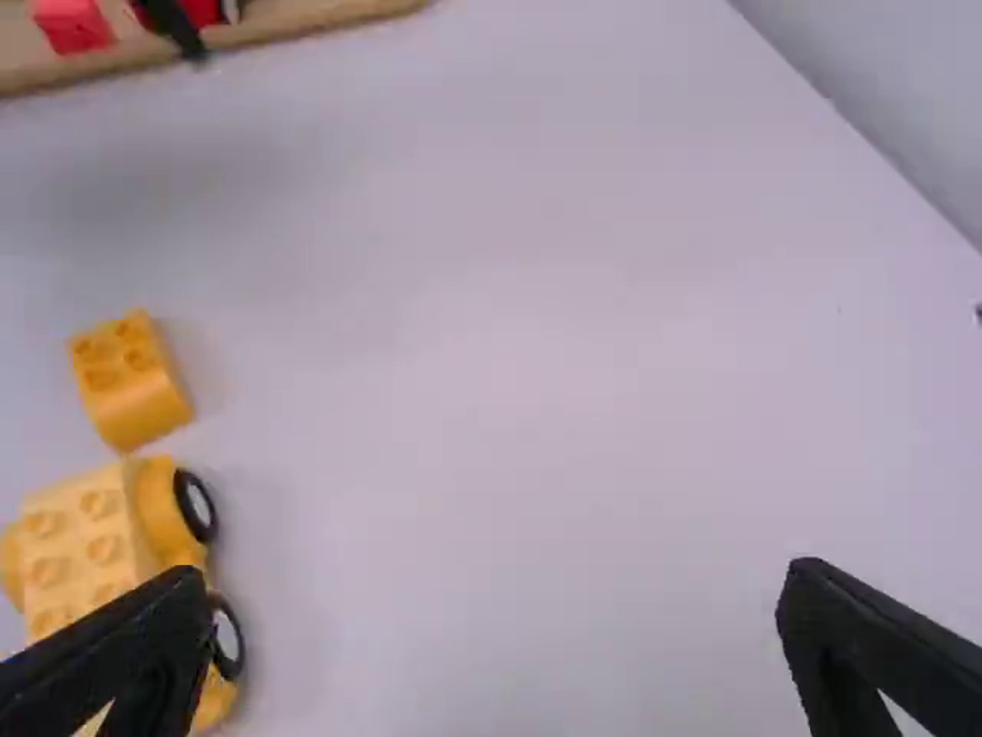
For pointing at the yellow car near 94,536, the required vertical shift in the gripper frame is down.
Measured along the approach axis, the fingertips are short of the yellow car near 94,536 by 7.1 centimetres.
